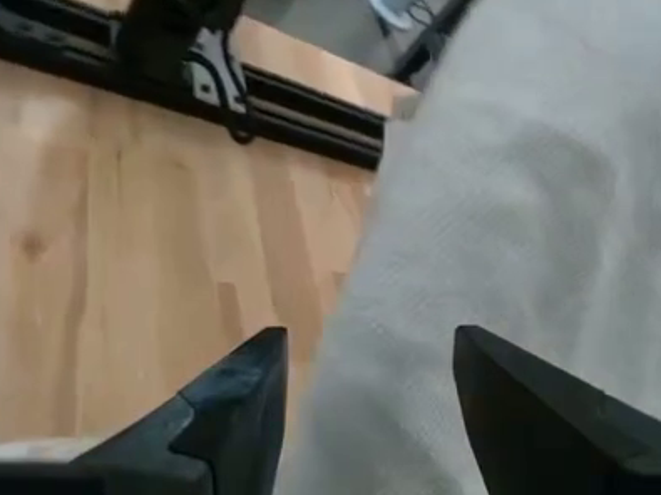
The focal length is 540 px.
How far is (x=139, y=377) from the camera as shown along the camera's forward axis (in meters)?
0.32

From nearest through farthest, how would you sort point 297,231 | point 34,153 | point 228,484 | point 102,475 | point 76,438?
point 102,475
point 228,484
point 76,438
point 34,153
point 297,231

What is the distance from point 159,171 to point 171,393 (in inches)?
6.92

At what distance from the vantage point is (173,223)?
1.287ft

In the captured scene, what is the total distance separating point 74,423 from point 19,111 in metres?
0.22

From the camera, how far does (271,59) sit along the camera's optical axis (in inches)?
22.82

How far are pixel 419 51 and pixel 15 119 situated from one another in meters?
1.75

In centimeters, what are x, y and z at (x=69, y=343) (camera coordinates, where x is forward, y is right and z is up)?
(30.4, -15.0, -5.5)

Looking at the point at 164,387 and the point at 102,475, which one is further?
the point at 164,387

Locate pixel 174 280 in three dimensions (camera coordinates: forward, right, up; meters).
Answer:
(0.367, -0.107, -0.022)

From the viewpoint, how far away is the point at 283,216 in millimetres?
464

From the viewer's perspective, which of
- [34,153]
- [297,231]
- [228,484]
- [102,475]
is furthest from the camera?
[297,231]

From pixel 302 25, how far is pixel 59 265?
2145 mm

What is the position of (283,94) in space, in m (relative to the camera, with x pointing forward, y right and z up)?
(0.541, -0.047, 0.152)

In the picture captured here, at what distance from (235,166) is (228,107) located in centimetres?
5.2

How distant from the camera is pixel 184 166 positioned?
43.1 cm

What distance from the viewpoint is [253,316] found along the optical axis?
388 mm

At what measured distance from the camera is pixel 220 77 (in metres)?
0.47

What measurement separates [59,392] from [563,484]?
0.28 meters

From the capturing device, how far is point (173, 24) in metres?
0.40

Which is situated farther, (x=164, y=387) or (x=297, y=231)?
(x=297, y=231)

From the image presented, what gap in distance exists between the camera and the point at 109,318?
32.6cm

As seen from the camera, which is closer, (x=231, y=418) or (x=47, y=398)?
(x=231, y=418)
